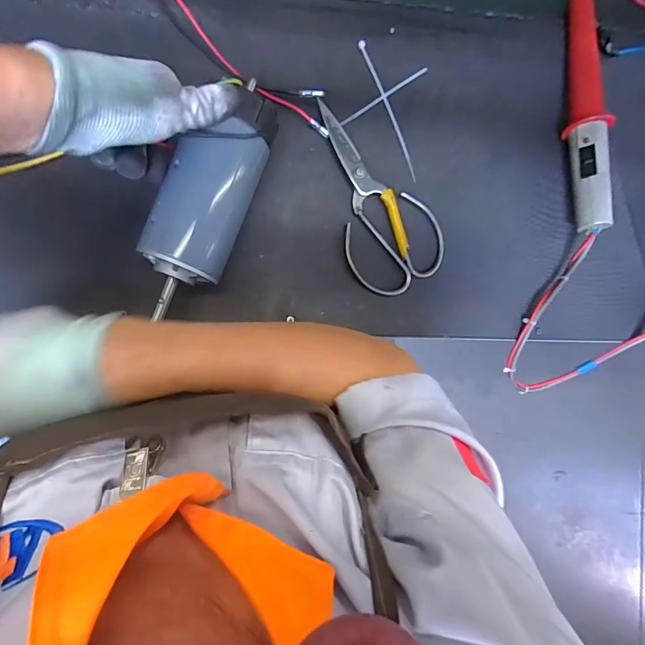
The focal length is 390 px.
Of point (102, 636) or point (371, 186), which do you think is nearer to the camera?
point (102, 636)

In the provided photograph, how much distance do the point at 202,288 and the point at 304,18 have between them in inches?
11.42

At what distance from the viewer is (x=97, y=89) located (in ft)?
0.709

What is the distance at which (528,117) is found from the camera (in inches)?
17.60

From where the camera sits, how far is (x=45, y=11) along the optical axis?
1.175 feet

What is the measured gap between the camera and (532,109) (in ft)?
1.479

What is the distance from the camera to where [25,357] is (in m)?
0.204

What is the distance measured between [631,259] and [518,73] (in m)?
0.253

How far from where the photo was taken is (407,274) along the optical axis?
41.8 centimetres

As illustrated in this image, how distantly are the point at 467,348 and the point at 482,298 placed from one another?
0.883 meters

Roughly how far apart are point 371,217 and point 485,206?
126mm

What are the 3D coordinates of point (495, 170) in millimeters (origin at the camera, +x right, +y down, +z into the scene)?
(180, -159, 437)

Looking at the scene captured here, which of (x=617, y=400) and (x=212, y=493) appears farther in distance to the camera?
(x=617, y=400)

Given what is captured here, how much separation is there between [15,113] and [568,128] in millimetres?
499

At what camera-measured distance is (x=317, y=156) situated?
40.5 cm

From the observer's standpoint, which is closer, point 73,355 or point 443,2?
point 73,355

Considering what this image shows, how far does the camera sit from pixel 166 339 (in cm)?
22.8

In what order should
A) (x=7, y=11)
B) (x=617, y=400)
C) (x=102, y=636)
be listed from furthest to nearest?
(x=617, y=400) → (x=7, y=11) → (x=102, y=636)

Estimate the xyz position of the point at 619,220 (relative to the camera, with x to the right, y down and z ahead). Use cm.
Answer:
(35.0, -11.9, 49.9)

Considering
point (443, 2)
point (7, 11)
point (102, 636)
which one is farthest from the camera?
point (443, 2)

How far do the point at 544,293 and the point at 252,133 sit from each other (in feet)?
1.137

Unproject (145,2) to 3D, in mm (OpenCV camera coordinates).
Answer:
(-171, -304, 373)

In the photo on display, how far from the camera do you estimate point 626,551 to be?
1.402 metres
